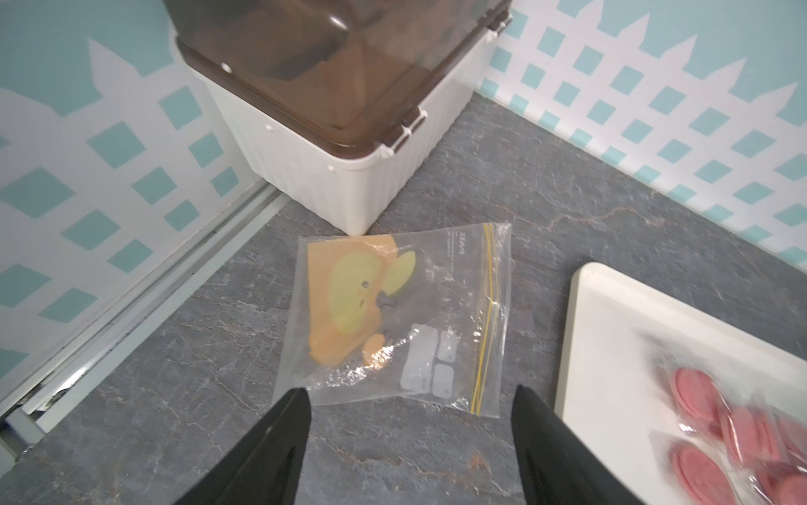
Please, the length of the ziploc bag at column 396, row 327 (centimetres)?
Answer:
It's about 22.2 cm long.
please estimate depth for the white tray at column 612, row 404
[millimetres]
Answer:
About 280 mm.
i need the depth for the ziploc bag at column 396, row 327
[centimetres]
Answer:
Looks like 28.6 cm.
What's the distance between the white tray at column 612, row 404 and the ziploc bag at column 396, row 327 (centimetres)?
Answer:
It comes to 22.5 cm.
